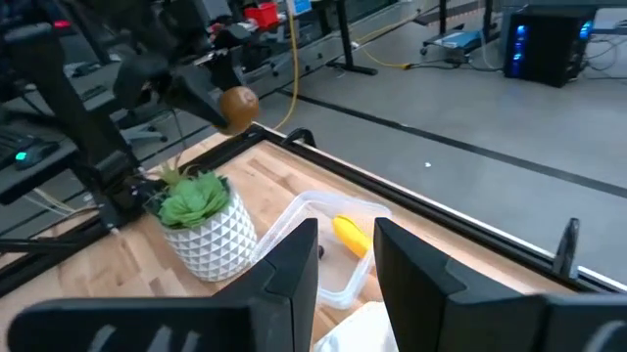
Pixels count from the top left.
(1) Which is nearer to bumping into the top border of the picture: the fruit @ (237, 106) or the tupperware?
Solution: the fruit
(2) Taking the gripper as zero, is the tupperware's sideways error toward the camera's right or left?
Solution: left
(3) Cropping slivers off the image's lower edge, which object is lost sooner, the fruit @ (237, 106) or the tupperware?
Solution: the tupperware
